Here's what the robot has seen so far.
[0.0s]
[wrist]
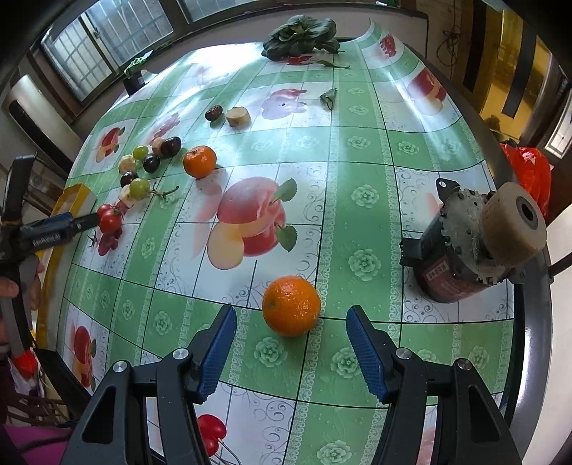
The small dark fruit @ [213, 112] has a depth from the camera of 0.249 meters.
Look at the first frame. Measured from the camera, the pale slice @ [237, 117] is 0.234 meters away.
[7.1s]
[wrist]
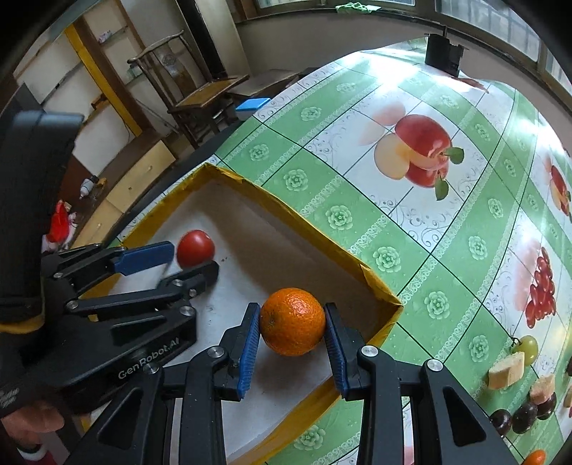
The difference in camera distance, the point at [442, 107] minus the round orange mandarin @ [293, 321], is 0.049 meters.
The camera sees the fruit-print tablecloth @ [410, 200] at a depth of 0.157 meters.
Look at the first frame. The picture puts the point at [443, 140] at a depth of 0.165 meters.
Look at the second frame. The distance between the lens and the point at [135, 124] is 1.241 meters.
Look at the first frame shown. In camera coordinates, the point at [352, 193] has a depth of 0.172 meters.
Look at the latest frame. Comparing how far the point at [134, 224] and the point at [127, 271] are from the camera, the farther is the point at [134, 224].
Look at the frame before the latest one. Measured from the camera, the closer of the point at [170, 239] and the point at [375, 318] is the point at [375, 318].
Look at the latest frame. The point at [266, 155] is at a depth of 0.194 meters.
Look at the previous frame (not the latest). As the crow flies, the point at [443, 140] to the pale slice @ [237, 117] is 0.243 meters.
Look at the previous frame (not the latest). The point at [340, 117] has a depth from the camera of 0.215 meters.
